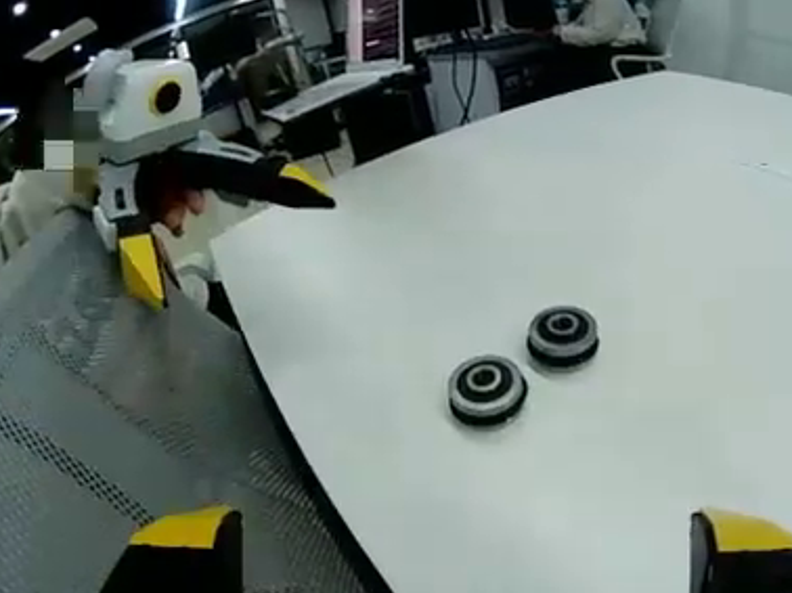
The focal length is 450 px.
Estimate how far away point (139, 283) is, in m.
0.209
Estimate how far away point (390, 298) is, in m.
0.351
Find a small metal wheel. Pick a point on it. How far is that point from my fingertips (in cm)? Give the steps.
Where the fingertips would meet: at (466, 513), depth ≈ 12.5 cm
Small metal wheel: at (487, 390), depth ≈ 23.2 cm
Ahead = object depth − fingertip depth = 23.2 − 12.5 = 10.7 cm
Right of the fingertips ≈ 1.4 cm
Down from the fingertips ≈ -1.9 cm
Total distance = √(ahead² + right² + down²) = √(10.7² + 1.4² + (-1.9)²) = 11.0 cm
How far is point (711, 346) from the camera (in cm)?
24.3
